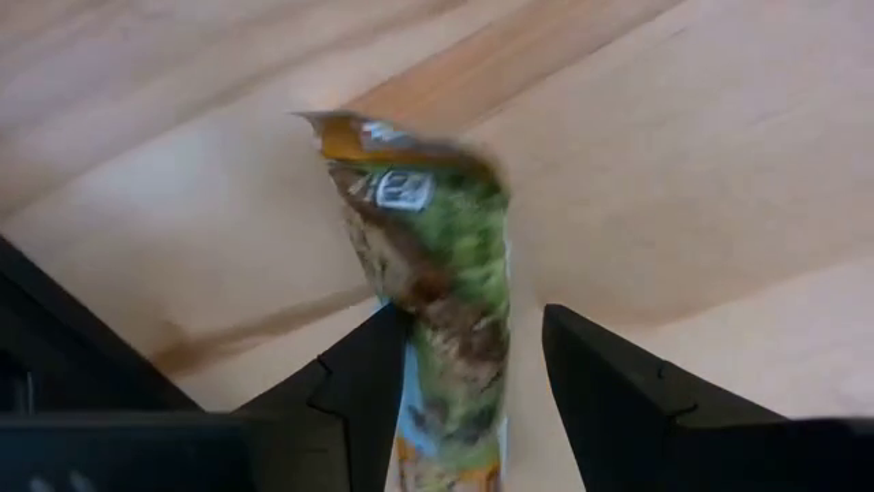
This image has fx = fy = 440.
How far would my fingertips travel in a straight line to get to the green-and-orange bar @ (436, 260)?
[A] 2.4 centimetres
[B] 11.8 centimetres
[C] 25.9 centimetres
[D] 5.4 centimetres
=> A
